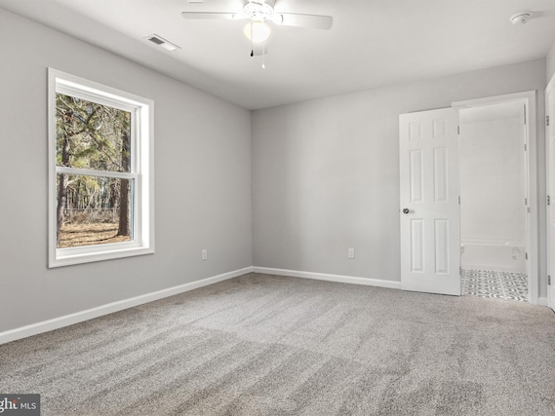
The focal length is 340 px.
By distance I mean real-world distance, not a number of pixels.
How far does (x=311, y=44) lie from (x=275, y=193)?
7.78ft

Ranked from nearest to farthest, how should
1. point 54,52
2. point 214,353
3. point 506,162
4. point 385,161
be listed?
point 214,353 < point 54,52 < point 385,161 < point 506,162

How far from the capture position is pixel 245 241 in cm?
514

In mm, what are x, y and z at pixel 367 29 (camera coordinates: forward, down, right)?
(2830, -1492, 751)

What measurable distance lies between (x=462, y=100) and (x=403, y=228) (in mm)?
1572

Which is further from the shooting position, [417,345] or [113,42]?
[113,42]

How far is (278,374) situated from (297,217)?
9.89ft

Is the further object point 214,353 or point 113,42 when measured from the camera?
point 113,42

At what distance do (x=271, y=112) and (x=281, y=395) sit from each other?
4.09 metres

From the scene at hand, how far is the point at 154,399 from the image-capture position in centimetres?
176

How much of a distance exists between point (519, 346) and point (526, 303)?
134cm

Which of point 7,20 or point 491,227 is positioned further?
point 491,227

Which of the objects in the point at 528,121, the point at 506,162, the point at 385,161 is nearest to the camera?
the point at 528,121

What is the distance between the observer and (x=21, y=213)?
8.69 ft

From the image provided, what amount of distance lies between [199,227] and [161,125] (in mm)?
1304

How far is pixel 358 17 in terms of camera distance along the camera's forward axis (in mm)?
2639

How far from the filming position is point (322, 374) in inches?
78.7

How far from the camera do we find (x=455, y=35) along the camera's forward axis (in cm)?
292

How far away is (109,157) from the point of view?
11.4 ft

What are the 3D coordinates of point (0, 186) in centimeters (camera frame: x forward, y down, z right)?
(254, -16, -202)

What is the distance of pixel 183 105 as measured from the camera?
4.09 m

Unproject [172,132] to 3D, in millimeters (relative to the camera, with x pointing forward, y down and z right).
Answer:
(3930, -872, -1205)

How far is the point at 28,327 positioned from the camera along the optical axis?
2668mm
